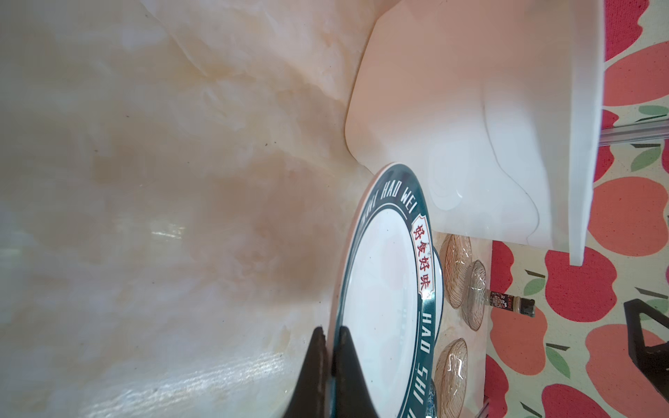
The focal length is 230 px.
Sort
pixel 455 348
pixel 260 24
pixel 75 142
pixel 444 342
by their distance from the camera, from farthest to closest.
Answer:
pixel 455 348 > pixel 444 342 > pixel 260 24 > pixel 75 142

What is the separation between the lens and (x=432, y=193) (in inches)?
9.37

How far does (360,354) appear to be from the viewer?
0.446 ft

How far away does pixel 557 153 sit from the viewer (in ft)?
0.44

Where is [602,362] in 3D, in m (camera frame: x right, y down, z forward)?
(0.665, 0.359, 0.571)

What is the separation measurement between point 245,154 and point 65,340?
13.3 centimetres

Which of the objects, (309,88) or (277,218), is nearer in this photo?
(277,218)

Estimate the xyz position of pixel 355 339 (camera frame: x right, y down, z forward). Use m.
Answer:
(0.015, 0.071, 0.132)

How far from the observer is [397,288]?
0.18 metres

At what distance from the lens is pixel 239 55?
0.17 metres

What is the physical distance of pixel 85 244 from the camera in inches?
4.68

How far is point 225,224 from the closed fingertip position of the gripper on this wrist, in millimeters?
110

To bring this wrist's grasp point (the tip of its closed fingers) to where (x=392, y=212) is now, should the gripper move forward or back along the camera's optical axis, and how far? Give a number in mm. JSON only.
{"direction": "forward", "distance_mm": 72}

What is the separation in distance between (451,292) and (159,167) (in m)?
0.52

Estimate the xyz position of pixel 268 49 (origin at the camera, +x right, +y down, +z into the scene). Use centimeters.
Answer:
(-5.0, -11.7, 18.9)

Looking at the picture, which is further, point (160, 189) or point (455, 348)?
point (455, 348)

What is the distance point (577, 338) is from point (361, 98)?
82.7 centimetres

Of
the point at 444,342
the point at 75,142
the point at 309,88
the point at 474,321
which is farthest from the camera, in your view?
the point at 474,321

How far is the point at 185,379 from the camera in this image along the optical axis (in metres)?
0.15

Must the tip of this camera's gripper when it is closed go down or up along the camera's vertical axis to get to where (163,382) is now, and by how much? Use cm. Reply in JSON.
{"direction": "down", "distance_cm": 5.0}

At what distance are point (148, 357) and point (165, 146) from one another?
11.6 centimetres

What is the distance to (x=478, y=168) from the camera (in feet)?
0.58

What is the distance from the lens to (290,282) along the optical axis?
8.08 inches

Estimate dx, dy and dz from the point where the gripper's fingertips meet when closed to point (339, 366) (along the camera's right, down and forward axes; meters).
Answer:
(0.004, -0.005, -0.023)

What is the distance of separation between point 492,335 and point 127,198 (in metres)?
0.94

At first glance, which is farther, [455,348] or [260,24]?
[455,348]

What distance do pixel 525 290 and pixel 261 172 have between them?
855 mm
